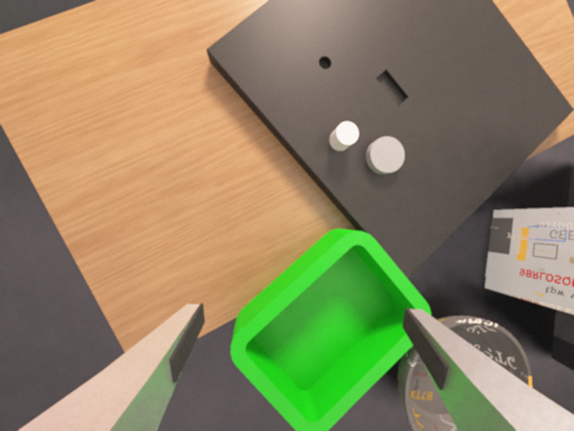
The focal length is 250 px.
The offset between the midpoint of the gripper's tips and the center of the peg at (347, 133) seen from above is 10.1 cm.
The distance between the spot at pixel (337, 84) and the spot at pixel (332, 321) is 15.5 cm.
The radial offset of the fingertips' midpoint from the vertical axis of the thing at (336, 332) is 2.9 cm.
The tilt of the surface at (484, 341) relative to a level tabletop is 53°.
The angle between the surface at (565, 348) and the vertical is 16°.
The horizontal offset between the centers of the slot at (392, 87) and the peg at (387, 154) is 4.7 cm.
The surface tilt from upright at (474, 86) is 90°.
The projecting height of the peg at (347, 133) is 1.4 cm.
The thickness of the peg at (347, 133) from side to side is 1.4 cm.
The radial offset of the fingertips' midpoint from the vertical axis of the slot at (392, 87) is 15.0 cm.
